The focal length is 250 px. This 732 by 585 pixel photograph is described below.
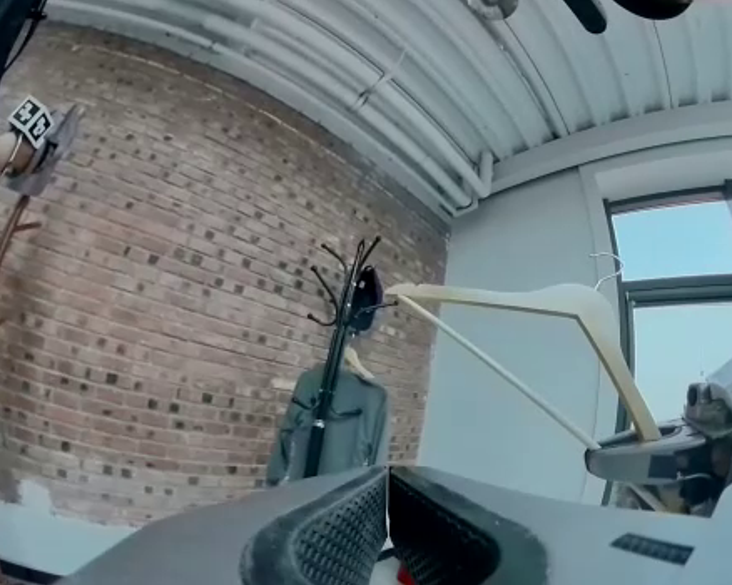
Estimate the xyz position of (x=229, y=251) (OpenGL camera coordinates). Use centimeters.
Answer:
(-58.7, 19.1, -105.1)

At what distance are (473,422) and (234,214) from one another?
168.0 cm

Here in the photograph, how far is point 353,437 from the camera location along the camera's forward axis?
82.3 cm

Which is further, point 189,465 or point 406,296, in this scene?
point 189,465

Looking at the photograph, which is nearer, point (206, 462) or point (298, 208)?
point (206, 462)

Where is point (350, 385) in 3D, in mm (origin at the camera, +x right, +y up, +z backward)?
(-65, -354, -923)

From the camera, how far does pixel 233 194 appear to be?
1.10 m

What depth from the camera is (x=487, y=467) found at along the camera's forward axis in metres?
1.10

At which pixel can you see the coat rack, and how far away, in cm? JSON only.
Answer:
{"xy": [341, 343], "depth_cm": 95.8}

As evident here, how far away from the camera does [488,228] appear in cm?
177.2

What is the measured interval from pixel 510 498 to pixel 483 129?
6.957ft

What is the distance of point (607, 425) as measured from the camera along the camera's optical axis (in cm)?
73.1

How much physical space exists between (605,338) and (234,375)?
115.1cm

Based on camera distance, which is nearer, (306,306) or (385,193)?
(306,306)

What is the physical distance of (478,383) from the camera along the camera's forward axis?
138.1 cm

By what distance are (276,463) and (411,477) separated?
113.4 centimetres

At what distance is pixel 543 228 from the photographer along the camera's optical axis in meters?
1.43

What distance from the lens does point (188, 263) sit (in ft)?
3.08
